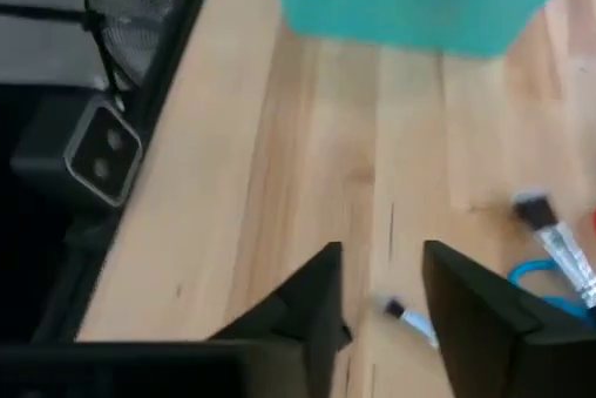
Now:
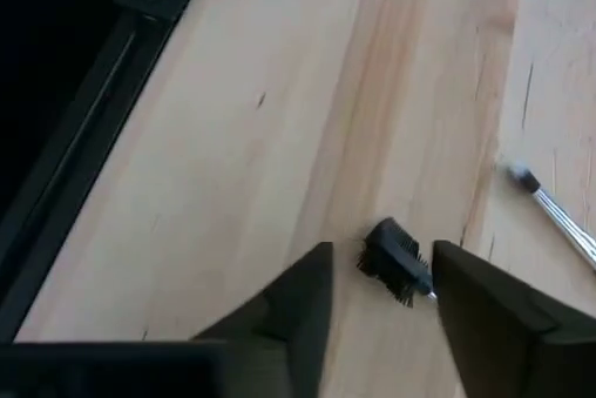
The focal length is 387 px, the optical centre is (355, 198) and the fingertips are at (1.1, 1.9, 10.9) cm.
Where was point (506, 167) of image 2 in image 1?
[378, 298]
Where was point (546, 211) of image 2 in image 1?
[414, 329]
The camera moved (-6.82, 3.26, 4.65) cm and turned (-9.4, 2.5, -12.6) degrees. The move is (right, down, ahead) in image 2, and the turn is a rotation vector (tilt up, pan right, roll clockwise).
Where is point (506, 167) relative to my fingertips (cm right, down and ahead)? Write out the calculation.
Same point in image 1: (378, 298)
Lens distortion: small
Without the rotation = (378, 298) rotated by (9.4, -2.5, 12.6) degrees = (346, 234)
Parallax in x = 346 - 506 = -160 px
Pixels from centre = 346 - 355 = -9 px
Depth = (focal length × move right - pixels from centre × move ahead) / parallax = (387 × (-6.82) - (-9) × 4.65) / (-160) = (-2639.34 - (-41.85)) / (-160) = -2597.49 / (-160) = 16.2 cm
Right of the camera = (x - centre x) × depth / focal length = (506 - 355) × 16.2 / 387 = 6.3 cm
Down from the camera = (y - centre y) × depth / focal length = (167 - 198) × 16.2 / 387 = -1.3 cm
Offset = (right, down, depth) - fingertips = (6.3, -1.3, 16.2) - (1.1, 1.9, 10.9) = (5.2, -3.2, 5.3) cm
Between the fingers? no
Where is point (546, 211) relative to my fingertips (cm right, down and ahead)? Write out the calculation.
Same point in image 1: (414, 329)
Lens distortion: small
Without the rotation = (414, 329) rotated by (9.4, -2.5, 12.6) degrees = (373, 269)
Parallax in x = 373 - 546 = -173 px
Pixels from centre = 373 - 355 = 18 px
Depth = (focal length × move right - pixels from centre × move ahead) / parallax = (387 × (-6.82) - 18 × 4.65) / (-173) = (-2639.34 - 83.7) / (-173) = -2723.04 / (-173) = 15.7 cm
Right of the camera = (x - centre x) × depth / focal length = (546 - 355) × 15.7 / 387 = 7.7 cm
Down from the camera = (y - centre y) × depth / focal length = (211 - 198) × 15.7 / 387 = 0.5 cm
Offset = (right, down, depth) - fingertips = (7.7, 0.5, 15.7) - (1.1, 1.9, 10.9) = (6.6, -1.4, 4.8) cm
Between the fingers? no
